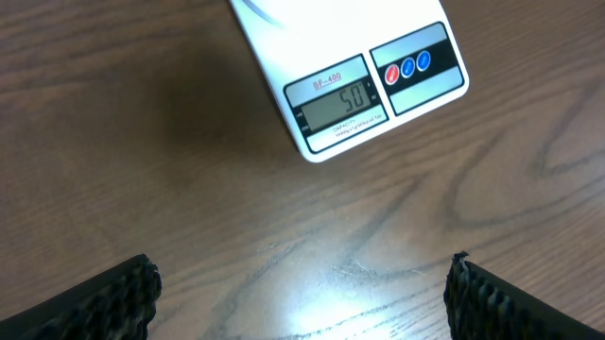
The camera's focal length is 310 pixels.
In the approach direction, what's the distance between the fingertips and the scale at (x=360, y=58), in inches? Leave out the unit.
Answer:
6.9
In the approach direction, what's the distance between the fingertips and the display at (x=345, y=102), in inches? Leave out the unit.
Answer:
6.3
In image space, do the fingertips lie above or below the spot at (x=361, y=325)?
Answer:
above
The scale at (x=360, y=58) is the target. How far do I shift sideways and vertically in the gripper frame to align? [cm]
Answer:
right: 4.2 / up: 4.6
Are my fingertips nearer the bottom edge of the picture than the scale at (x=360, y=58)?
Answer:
yes
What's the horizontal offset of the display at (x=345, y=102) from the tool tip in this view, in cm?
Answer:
right: 3.0
